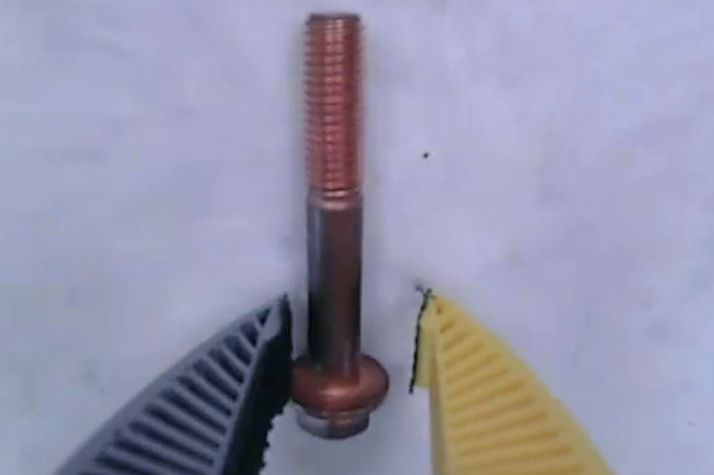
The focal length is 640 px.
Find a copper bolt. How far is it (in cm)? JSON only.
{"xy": [334, 217], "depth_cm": 12.0}
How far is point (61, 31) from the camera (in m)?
0.113
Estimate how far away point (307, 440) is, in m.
0.147
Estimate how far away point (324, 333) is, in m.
0.121
